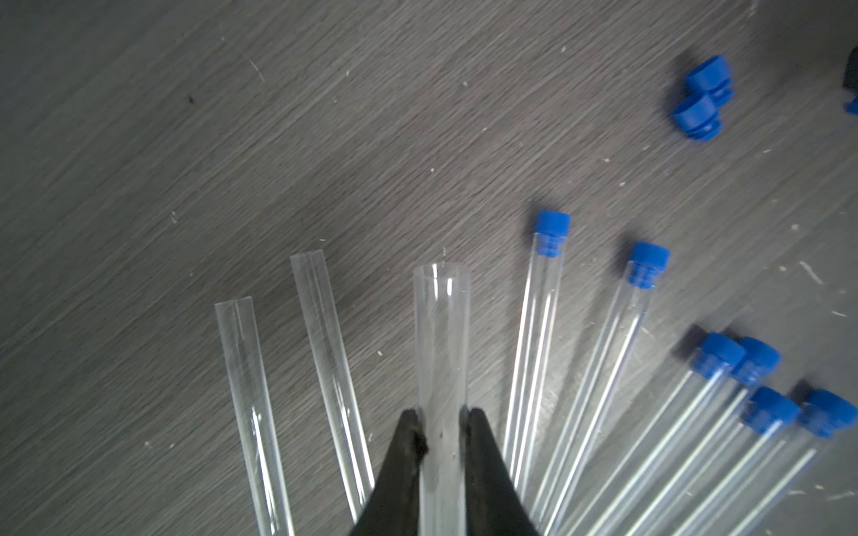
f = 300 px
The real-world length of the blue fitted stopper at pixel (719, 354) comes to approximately 0.022 metres.
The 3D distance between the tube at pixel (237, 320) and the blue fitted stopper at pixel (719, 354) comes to 0.244 metres.
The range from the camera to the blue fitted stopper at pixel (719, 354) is 0.148 metres.
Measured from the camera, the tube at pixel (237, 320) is 0.155 metres away.
